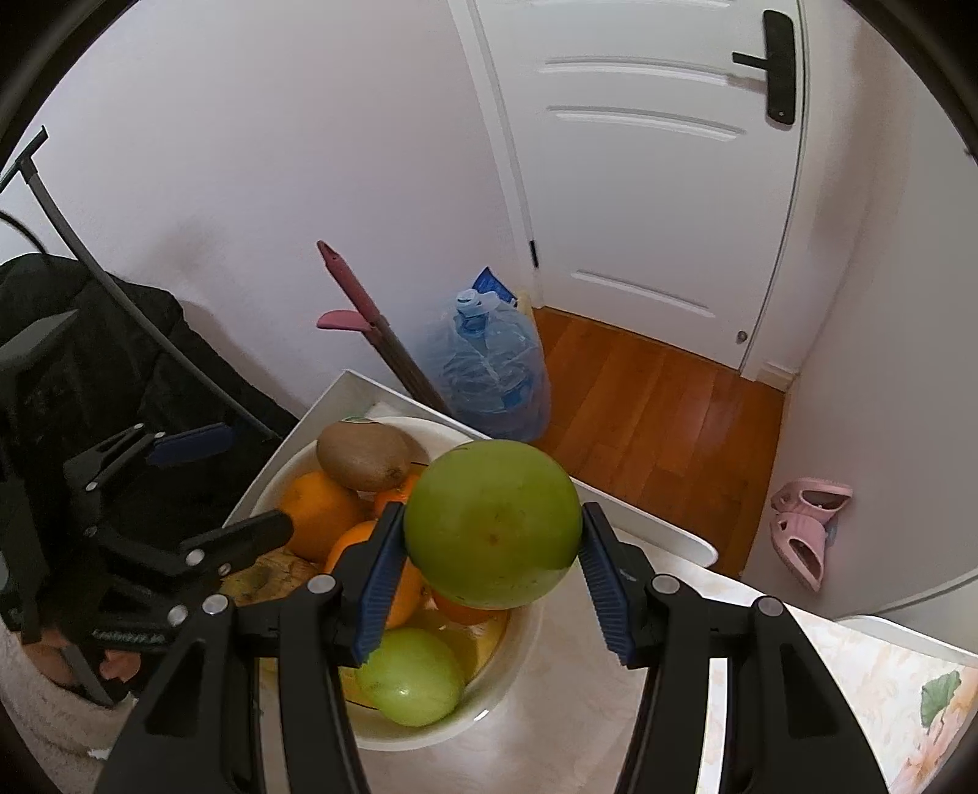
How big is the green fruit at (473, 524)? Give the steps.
Actual size ≈ 4.9 cm
Edge pixels: (404, 524), (580, 524)
Size in the image = 580 - 404 = 176 px
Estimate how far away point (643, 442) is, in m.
1.006
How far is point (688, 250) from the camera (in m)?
0.834
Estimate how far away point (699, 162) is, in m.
0.612
